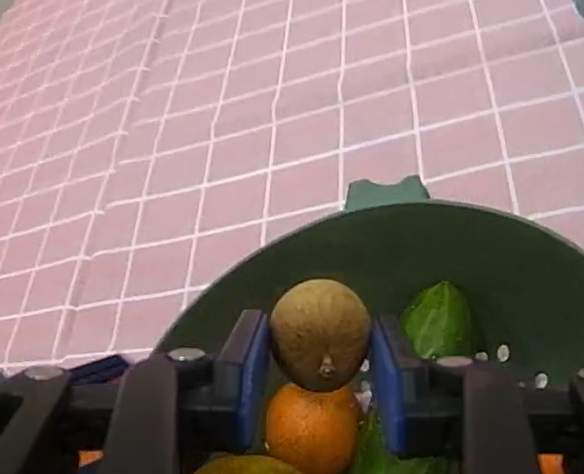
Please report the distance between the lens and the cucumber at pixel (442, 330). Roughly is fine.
0.24 m
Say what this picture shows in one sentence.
A gripper is holding a brown fruit over a green container of produce on a pink checked cloth.
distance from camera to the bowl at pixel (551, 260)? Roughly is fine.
0.21 m
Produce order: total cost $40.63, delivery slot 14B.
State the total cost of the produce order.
$40.63
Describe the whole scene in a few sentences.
A gripper with blue-padded fingers holds a round brown fruit above a dark green colander. Orange and green produce can be seen inside the colander. Everything rests on a pink cloth with a white grid pattern.
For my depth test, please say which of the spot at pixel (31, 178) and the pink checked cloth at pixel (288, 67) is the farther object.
the spot at pixel (31, 178)
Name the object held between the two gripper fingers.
A brown kiwi
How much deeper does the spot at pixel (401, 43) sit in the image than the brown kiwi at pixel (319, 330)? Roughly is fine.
0.28 m
